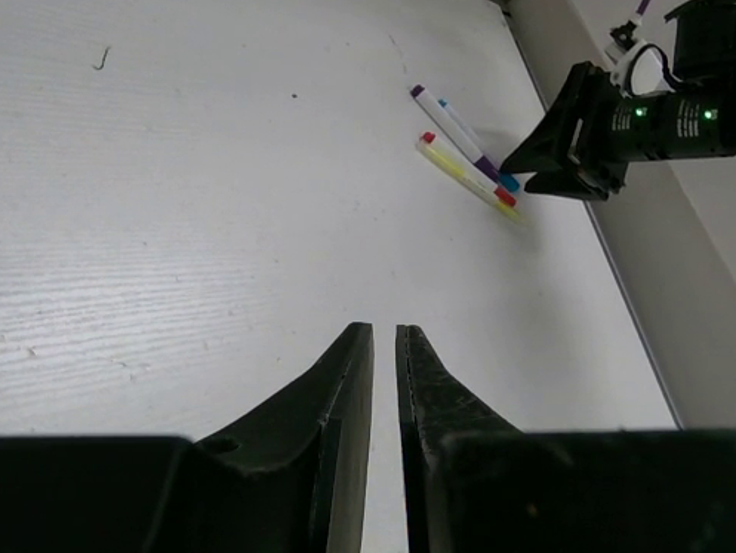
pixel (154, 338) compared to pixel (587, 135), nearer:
Pixel (154, 338).
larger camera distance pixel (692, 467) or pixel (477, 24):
Pixel (477, 24).
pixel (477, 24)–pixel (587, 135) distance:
27.7cm.
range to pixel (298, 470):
6.1cm.
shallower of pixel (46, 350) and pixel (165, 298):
Pixel (46, 350).
